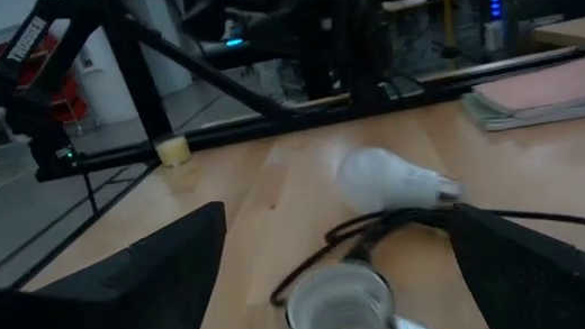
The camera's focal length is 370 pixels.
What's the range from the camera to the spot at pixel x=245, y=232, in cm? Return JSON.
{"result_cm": 37.9}
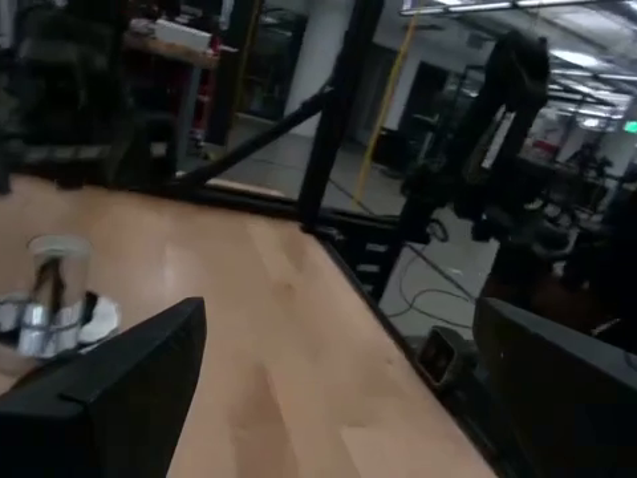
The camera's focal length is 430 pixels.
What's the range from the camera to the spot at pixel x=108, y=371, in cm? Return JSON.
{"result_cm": 6.7}
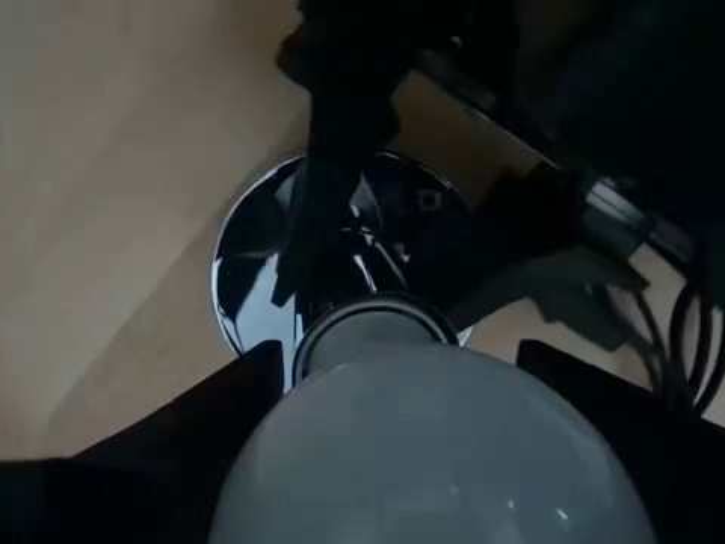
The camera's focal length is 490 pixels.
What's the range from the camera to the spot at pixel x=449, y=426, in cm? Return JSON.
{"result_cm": 6.0}
